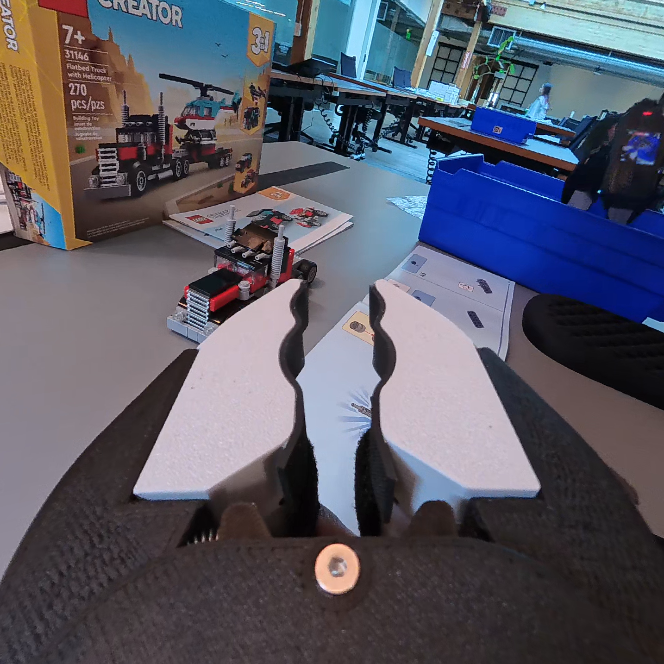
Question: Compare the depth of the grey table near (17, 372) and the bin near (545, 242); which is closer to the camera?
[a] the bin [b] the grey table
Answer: [b]

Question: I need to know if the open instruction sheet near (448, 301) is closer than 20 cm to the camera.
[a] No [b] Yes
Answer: [a]

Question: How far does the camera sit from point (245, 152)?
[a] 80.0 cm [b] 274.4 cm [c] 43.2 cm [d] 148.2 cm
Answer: [c]

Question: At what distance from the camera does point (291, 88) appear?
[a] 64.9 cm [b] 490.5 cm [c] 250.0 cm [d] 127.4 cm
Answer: [c]

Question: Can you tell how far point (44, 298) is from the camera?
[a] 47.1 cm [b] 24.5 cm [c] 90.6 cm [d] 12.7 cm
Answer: [b]

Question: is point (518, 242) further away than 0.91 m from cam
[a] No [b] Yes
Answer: [a]

